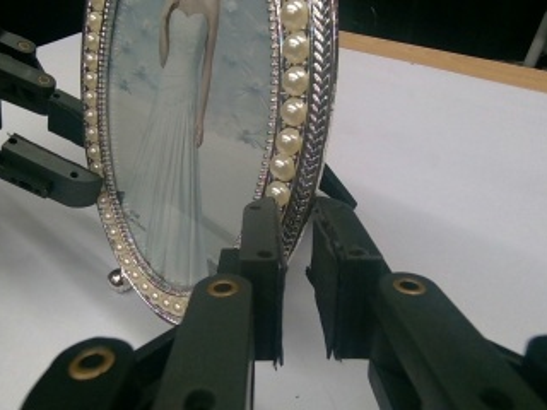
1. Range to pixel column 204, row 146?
Approx. 13.1 centimeters.
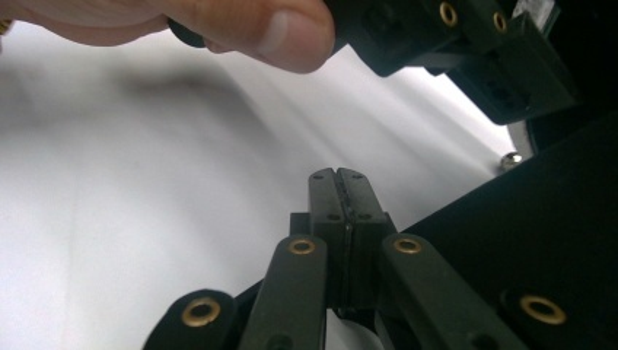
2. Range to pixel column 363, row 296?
Approx. 7.9 centimeters.
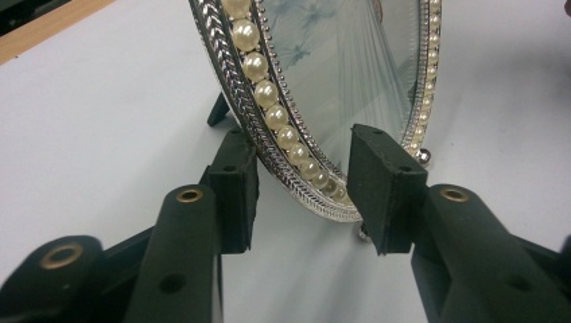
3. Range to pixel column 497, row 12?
Approx. 27.8 centimeters.
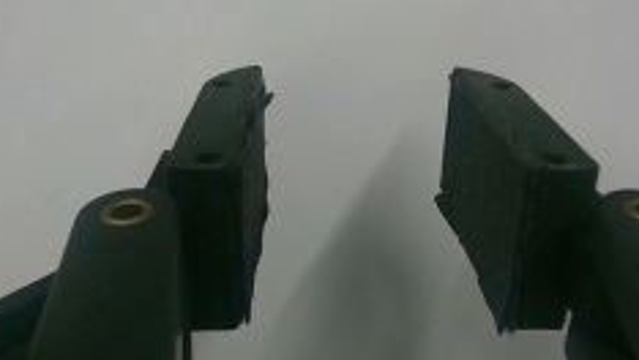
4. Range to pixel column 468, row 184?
Approx. 9.4 centimeters.
